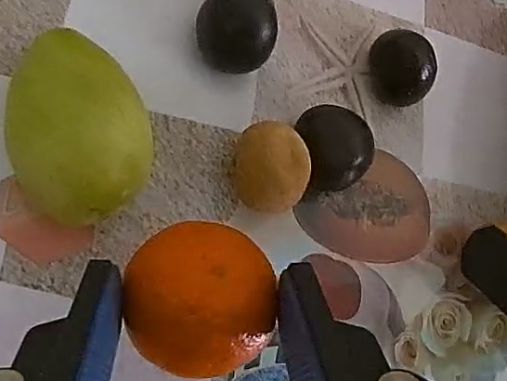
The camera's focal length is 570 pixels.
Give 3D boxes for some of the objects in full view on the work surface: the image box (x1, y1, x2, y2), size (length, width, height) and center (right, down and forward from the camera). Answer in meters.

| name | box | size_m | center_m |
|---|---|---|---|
| small brown fruit | [231, 121, 311, 213] | [0.025, 0.021, 0.021] | [0.003, -0.006, 0.173] |
| black plum | [369, 29, 437, 107] | [0.023, 0.020, 0.020] | [0.052, -0.041, 0.196] |

